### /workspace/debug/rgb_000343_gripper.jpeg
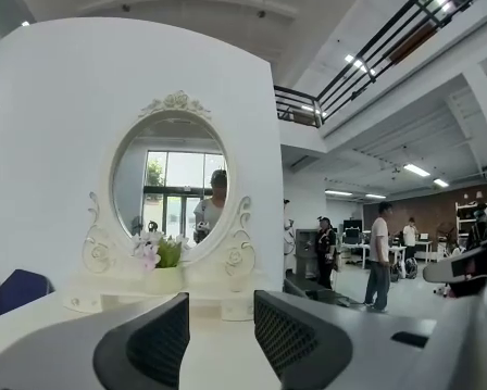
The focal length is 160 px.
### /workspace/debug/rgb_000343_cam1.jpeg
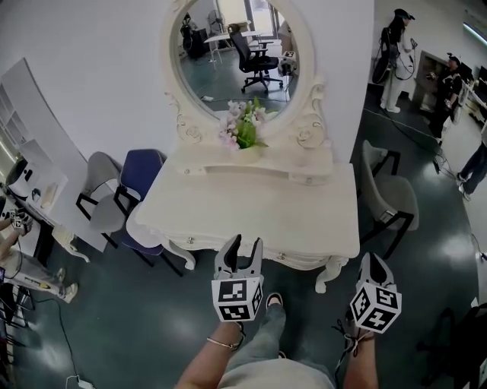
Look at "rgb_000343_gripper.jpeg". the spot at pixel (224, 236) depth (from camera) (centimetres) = 56.5
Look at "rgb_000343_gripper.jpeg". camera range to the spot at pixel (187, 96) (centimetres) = 62.2
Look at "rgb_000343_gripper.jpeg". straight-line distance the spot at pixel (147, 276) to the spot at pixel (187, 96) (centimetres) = 69.6
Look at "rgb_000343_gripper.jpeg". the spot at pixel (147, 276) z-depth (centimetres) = 38.7
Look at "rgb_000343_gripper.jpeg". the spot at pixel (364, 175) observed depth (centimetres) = 417.6
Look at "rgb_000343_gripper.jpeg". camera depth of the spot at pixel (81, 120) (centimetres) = 50.0
